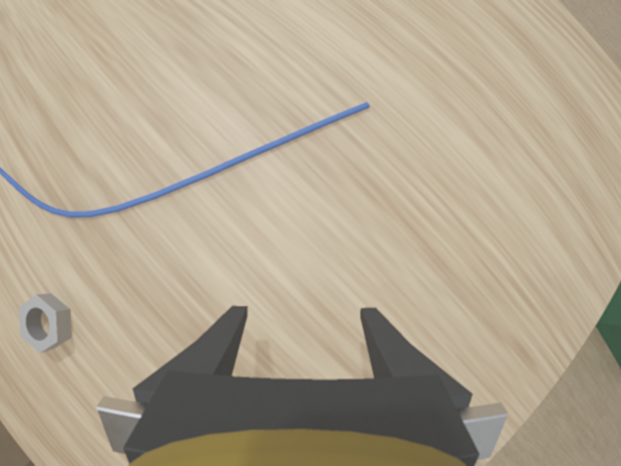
Of the surface at (590,1) and the surface at (615,411), which lies nearer to the camera? Reply in plain English.
Answer: I'd say the surface at (615,411).
Of the surface at (285,140) and the surface at (604,360), which lies nearer to the camera? Reply in plain English.
Answer: I'd say the surface at (285,140).
What's the range from the camera to the nut at (35,325)? Reply in plain English.
Answer: Estimated at 0.18 meters.
How far is the surface at (276,162) from me, looking through this camera? Reply in plain English.
Answer: Looks like 0.21 meters.
Camera distance of the surface at (135,83)? Reply in plain English.
Answer: Roughly 0.21 meters.
the depth at the surface at (346,131)? Reply in plain English.
Answer: 0.21 meters.
